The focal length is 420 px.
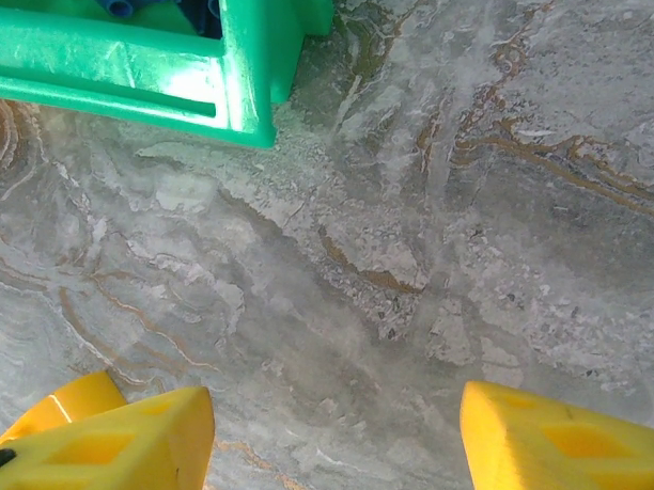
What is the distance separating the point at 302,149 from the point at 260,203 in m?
0.025

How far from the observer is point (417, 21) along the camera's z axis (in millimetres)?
149

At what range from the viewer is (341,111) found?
0.149 metres

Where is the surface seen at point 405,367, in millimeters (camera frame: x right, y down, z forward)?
(25, 39, 131)

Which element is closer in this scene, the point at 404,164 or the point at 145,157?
the point at 404,164

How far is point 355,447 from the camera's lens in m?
0.131

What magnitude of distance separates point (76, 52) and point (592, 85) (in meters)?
0.163

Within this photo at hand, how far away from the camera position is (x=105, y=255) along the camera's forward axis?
160 millimetres

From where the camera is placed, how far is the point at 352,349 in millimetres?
136

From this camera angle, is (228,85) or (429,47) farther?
(429,47)

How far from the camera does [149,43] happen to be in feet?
0.394

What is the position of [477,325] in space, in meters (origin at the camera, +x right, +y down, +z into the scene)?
(0.047, 0.025, 0.129)

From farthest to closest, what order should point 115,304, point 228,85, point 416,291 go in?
1. point 115,304
2. point 416,291
3. point 228,85

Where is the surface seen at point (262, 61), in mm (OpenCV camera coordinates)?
(-17, -47, 107)

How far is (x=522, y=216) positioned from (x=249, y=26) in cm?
9.7

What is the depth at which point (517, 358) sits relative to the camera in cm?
12.5

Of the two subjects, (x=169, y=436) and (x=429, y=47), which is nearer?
(x=169, y=436)

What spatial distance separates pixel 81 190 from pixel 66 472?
13.5 centimetres

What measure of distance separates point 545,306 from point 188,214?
0.125 metres

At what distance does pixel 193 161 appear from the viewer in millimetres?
158

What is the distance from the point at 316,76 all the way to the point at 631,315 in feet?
0.424

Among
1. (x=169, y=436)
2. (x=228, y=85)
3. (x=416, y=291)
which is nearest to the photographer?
(x=169, y=436)

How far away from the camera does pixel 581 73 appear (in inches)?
5.29
